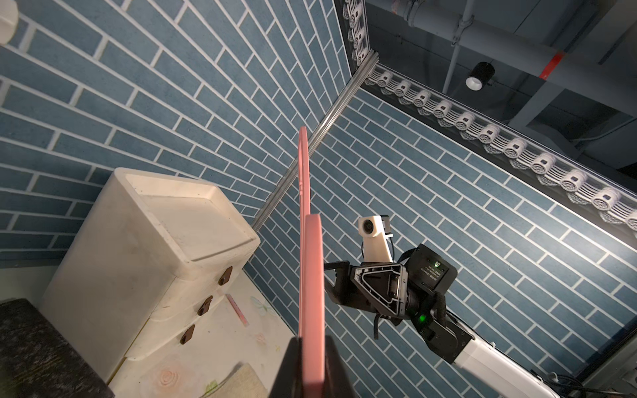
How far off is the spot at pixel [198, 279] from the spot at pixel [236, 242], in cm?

14.9 centimeters

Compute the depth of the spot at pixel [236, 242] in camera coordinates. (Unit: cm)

49.6 centimeters

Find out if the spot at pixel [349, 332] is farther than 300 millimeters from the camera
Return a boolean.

true

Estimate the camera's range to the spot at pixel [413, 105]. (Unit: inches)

31.1 inches

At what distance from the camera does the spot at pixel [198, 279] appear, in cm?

35.1 centimeters

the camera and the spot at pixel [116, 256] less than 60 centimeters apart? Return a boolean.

true

